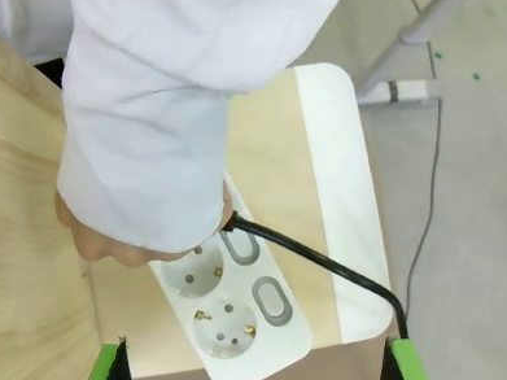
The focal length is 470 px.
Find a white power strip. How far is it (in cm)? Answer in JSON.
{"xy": [227, 292], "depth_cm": 28.2}
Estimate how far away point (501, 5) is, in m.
1.369
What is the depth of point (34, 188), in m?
0.241
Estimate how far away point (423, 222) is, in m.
1.336
